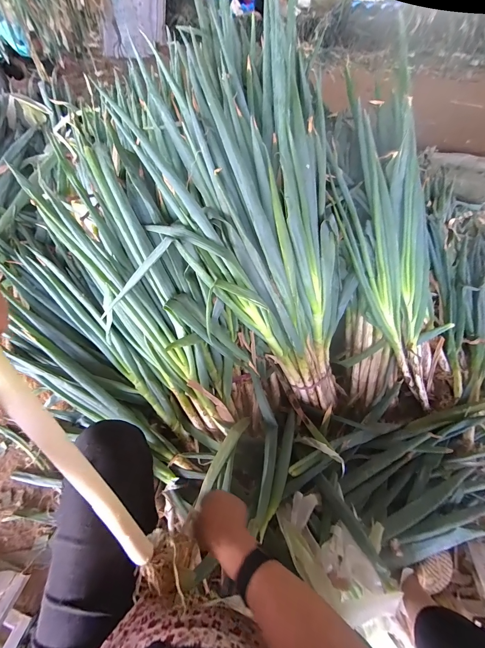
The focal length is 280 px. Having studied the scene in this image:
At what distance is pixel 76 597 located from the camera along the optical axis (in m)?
0.319

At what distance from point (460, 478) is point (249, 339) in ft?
2.332

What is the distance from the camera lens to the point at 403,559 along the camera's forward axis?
1.962 ft

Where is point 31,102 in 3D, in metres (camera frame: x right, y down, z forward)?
(-0.751, -0.786, 0.982)

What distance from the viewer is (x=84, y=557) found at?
33.8 centimetres

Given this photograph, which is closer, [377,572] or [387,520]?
[377,572]

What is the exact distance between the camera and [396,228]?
782 mm

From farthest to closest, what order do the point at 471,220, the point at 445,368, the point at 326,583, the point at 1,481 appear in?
the point at 471,220 > the point at 445,368 > the point at 1,481 > the point at 326,583

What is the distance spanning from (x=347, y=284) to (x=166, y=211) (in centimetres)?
54.3

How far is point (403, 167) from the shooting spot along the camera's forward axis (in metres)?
0.703

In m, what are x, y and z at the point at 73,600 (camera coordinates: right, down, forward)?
(-0.194, 0.317, 0.318)

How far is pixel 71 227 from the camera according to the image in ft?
1.867

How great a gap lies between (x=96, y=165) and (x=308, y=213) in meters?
0.455

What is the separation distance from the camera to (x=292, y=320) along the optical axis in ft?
2.217

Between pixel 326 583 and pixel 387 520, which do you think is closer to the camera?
pixel 326 583

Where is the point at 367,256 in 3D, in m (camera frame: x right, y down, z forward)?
(0.355, -0.190, 0.782)

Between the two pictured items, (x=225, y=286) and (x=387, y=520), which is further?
(x=387, y=520)

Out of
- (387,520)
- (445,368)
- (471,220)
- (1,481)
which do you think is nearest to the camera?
(387,520)

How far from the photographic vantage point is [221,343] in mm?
694

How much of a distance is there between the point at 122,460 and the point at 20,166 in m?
0.988

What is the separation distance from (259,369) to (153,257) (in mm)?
415

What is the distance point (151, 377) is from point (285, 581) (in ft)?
1.936

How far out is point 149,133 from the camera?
2.010ft
